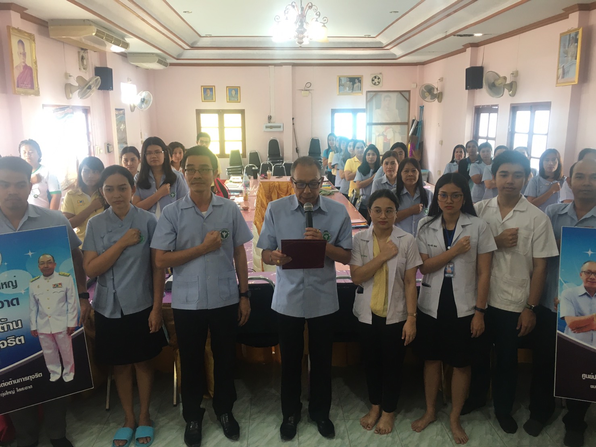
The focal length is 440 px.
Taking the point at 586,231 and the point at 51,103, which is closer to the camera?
the point at 586,231

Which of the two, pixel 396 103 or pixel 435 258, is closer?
pixel 435 258

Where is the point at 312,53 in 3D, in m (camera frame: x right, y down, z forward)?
(0.37, -4.30, 11.01)

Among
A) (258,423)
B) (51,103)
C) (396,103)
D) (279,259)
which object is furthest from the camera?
(396,103)

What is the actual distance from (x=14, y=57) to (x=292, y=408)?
5152mm

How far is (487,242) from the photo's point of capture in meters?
2.40

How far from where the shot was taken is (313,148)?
11.9 meters

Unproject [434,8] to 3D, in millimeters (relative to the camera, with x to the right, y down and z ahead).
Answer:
(2118, -3342, 6781)

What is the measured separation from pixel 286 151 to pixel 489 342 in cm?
1001

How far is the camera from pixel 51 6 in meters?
5.36

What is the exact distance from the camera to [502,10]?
19.0 ft

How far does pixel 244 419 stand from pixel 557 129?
559 centimetres

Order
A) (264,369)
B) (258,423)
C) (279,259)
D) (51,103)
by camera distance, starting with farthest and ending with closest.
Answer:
(51,103) → (264,369) → (258,423) → (279,259)

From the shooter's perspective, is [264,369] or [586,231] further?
[264,369]

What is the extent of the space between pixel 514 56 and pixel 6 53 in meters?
7.26

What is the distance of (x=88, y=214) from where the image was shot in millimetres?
3141

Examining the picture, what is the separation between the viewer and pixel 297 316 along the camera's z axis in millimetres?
2395

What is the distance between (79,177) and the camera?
3316mm

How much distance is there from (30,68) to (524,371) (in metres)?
6.36

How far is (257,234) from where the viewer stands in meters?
3.92

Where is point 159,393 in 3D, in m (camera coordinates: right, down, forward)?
(-0.97, 1.19, 3.07)

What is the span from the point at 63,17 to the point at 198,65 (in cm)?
588

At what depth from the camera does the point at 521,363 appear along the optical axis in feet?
11.4
